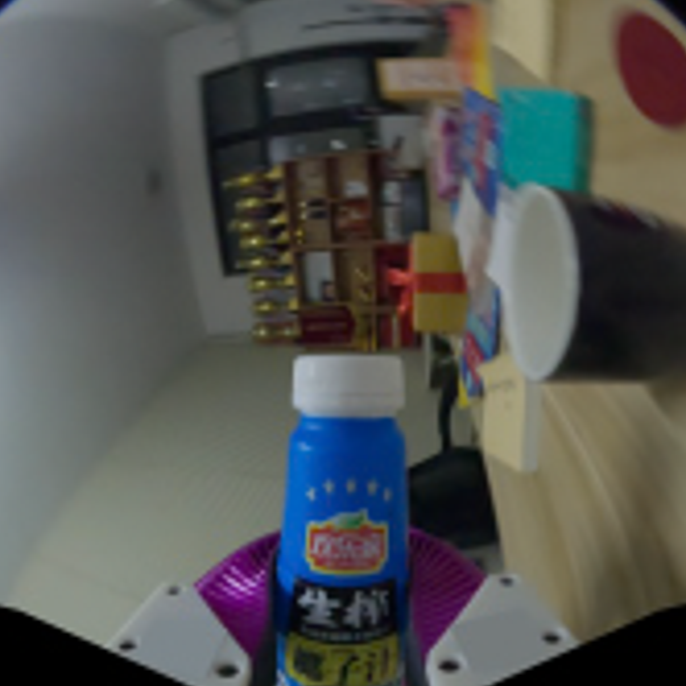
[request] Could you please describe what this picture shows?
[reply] The picture, which appears turned on its side, shows a gripper with purple fingers holding a blue bottle with a white cap in a room with a cluttered wooden table, a dark cup and a shelving unit in the background.
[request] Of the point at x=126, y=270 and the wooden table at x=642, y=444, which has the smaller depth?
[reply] the wooden table at x=642, y=444
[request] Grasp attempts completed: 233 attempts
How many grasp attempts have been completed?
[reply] A total of 233 grasp attempts have been completed.
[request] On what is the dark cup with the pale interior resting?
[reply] The dark cup is resting on the wooden table.
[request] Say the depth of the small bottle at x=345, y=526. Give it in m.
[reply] 0.09 m
